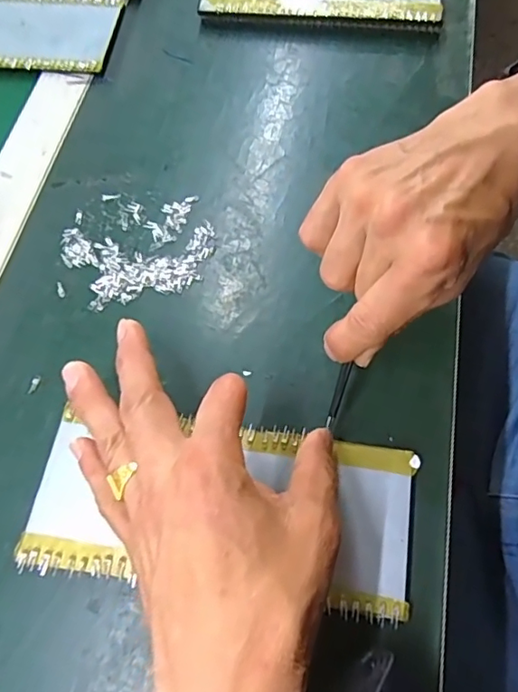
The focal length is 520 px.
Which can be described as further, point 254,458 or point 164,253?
point 164,253

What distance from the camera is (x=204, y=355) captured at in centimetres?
33.1

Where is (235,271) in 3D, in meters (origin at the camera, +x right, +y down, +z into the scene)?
(-0.014, -0.051, 0.347)

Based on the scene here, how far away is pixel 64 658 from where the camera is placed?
290 mm

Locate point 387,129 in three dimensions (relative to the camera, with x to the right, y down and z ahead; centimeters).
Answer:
(9.9, -16.6, 37.4)

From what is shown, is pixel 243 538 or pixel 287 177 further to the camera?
pixel 287 177

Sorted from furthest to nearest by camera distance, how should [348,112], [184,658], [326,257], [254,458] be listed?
[348,112]
[254,458]
[326,257]
[184,658]

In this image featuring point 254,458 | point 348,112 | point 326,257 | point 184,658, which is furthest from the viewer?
point 348,112

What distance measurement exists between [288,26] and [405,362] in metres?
0.295

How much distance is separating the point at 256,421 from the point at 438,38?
0.341m

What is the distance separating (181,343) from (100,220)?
0.110m

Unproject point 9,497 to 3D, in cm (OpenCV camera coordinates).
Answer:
(-13.5, 8.1, 32.0)

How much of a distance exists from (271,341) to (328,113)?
7.33 inches

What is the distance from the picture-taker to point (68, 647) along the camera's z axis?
291mm

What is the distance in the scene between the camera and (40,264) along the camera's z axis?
0.361 metres

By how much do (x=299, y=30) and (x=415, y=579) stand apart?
40.4 centimetres

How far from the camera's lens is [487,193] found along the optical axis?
0.748 ft

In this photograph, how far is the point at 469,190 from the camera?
22.2 centimetres

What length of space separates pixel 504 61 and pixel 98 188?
4.721ft

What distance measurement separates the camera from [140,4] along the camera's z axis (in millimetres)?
434

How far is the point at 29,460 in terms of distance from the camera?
0.325 meters

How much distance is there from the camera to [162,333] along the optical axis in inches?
13.29

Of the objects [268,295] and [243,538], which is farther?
[268,295]
